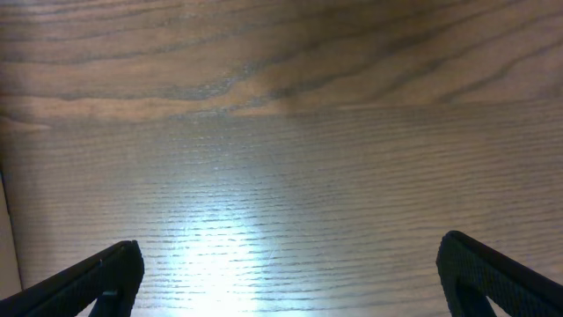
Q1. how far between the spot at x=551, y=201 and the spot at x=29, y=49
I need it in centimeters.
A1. Looks like 38.6 cm.

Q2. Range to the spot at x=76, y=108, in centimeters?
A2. It's 21.1 cm away.

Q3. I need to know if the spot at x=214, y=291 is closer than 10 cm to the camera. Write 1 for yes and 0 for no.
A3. 0

